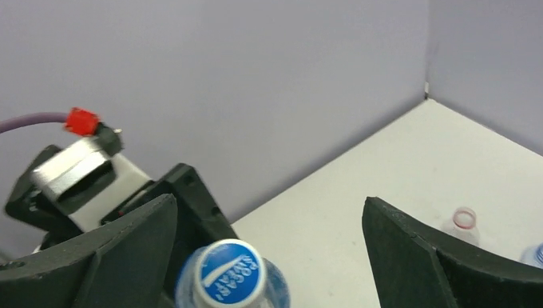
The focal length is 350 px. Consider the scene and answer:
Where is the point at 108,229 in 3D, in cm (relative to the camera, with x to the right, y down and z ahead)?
(-4.8, 2.2, 10.2)

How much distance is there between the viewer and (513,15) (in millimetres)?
664

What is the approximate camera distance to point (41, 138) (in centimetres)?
55.4

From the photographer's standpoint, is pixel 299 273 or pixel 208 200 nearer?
pixel 208 200

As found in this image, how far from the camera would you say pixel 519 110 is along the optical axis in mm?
761

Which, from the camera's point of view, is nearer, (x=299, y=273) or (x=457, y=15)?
(x=299, y=273)

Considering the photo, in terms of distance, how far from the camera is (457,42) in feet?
2.66

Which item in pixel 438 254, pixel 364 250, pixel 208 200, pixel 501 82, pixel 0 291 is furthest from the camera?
pixel 501 82

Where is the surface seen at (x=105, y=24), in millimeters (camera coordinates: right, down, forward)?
(-245, -190, 511)

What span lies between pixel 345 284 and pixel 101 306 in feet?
2.15

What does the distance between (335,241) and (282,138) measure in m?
0.26

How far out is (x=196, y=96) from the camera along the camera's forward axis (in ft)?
2.10

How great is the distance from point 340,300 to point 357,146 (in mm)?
417

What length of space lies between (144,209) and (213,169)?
0.63 m

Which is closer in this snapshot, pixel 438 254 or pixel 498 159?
pixel 438 254

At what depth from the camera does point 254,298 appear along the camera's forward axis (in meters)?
0.18

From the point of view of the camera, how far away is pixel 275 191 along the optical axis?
2.873 feet

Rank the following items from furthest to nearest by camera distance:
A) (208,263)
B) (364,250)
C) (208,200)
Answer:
1. (364,250)
2. (208,200)
3. (208,263)

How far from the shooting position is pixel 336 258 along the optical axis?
2.347ft

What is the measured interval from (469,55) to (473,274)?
0.88 meters

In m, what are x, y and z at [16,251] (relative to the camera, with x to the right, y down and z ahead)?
(-0.464, 0.177, 0.625)

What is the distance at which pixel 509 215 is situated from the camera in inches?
26.85

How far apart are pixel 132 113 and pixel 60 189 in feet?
1.34
